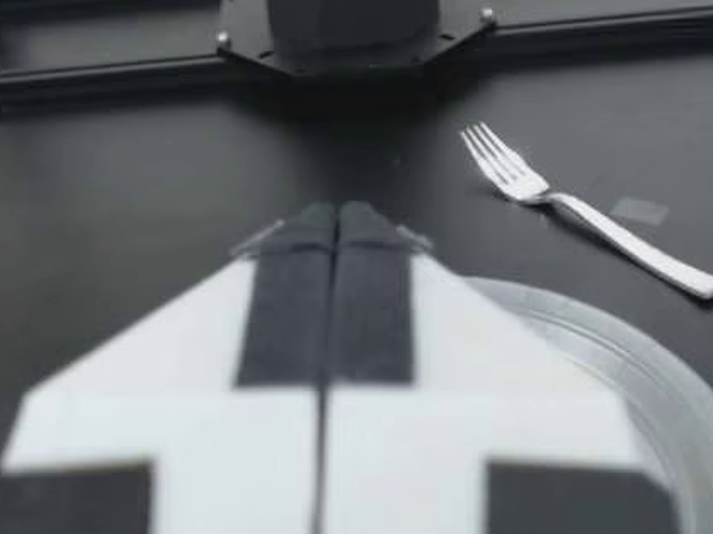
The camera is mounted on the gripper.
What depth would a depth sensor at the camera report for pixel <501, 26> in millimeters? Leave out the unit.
821

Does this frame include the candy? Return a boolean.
false

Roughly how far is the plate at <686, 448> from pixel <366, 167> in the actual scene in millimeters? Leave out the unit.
299

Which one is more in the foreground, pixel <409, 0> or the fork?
fork

